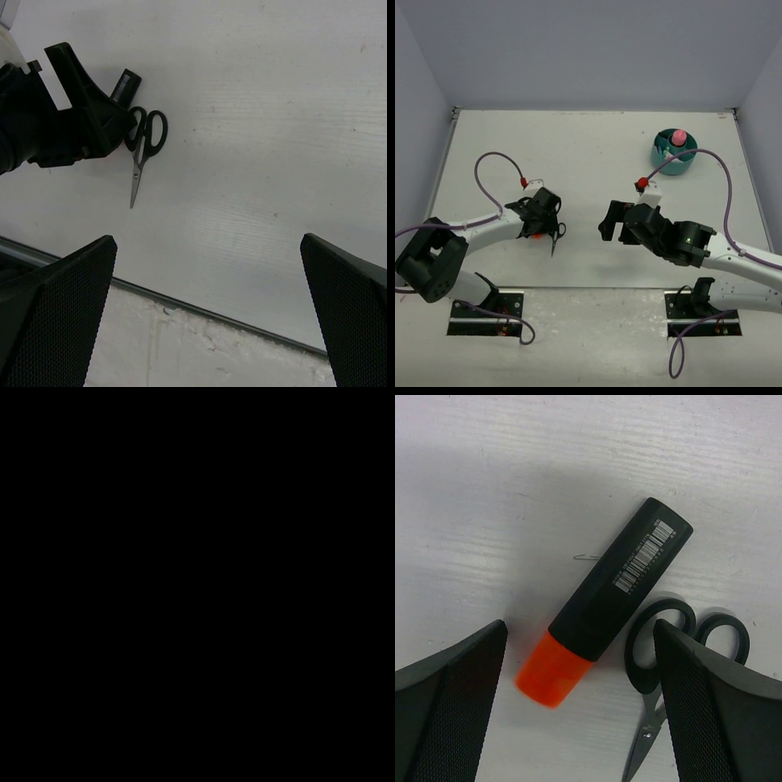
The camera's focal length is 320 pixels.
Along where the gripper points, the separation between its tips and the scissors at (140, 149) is 195 mm.
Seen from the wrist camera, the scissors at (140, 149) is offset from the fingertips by 80 mm to the left.
